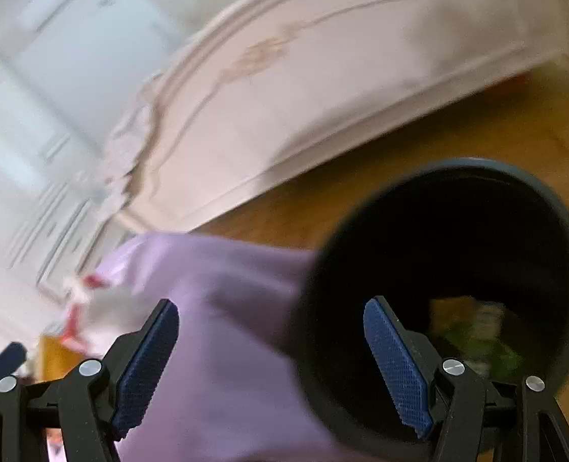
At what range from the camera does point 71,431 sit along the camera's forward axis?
47 millimetres

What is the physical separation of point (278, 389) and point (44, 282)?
2307 mm

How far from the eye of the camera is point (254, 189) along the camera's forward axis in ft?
3.84

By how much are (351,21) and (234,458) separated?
88.4cm

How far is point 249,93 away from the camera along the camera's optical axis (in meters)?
0.87

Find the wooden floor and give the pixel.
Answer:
[544,132]

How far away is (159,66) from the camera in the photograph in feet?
8.34

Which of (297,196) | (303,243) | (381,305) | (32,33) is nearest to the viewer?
(381,305)

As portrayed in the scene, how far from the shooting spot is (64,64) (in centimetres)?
205.5

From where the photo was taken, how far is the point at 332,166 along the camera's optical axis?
1.25m

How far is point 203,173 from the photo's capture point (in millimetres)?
1134

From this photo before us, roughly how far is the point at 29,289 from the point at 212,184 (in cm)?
168.5

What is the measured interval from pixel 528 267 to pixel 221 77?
87.5 cm

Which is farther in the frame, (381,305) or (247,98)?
(247,98)

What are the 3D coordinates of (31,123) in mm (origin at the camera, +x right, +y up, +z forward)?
(-2156, 926, 1911)

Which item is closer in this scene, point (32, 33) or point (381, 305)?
point (381, 305)

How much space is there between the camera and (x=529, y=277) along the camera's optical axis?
11.55 inches

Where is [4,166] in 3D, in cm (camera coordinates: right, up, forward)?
(-215.4, 50.0, 166.1)
